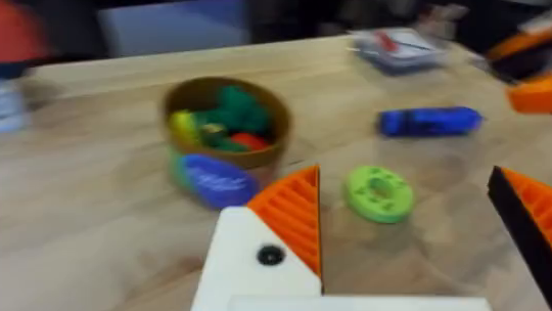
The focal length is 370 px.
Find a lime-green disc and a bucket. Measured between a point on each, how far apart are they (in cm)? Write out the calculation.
Lime-green disc: pixel (378, 191), depth ≈ 50.3 cm
Bucket: pixel (224, 176), depth ≈ 37.0 cm
Difference in the image plane ≈ 17.7 cm
Depth difference = 50.3 − 37.0 = 13.3 cm
Distance = √(difference in the image plane² + depth difference²) = √(17.7² + 13.3²) = 22.1 cm
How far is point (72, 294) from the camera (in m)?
0.317
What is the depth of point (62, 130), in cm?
45.0
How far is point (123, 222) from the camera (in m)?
0.379
